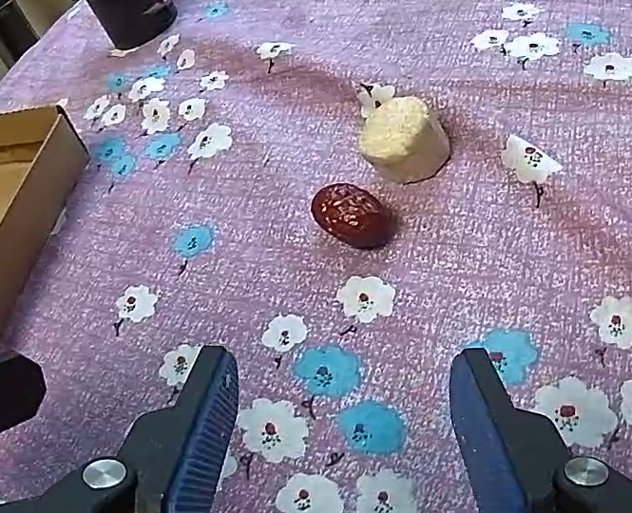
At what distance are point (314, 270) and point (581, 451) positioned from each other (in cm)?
11.8

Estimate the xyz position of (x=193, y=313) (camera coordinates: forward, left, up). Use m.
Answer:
(0.232, 0.049, -0.023)

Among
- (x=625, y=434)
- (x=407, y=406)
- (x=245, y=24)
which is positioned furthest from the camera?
(x=245, y=24)

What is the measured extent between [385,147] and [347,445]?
112 millimetres

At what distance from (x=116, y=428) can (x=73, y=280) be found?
9.0 cm

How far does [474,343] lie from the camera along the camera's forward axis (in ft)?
0.606

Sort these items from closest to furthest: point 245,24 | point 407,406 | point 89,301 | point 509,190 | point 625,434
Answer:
point 625,434 < point 407,406 < point 509,190 < point 89,301 < point 245,24

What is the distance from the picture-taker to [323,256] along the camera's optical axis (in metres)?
0.226

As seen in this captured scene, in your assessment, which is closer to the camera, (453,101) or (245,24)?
(453,101)

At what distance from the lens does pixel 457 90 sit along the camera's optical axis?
25.5 centimetres

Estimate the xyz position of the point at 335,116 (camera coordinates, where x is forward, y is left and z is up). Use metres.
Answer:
(0.276, -0.009, 0.067)

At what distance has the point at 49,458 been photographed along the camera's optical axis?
0.211m

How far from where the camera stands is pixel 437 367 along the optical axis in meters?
0.184

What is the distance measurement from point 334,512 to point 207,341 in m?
0.085

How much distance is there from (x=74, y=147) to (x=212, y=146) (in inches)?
3.58

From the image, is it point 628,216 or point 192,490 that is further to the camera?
point 628,216

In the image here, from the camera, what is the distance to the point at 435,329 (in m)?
0.192

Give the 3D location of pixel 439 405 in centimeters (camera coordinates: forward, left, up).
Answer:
(17.6, -3.8, -4.7)

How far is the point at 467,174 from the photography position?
0.226 meters

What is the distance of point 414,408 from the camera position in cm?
17.9

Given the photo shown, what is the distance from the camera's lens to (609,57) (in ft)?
0.778

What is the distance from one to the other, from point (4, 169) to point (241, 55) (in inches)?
7.07

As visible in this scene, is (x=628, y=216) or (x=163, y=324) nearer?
(x=628, y=216)
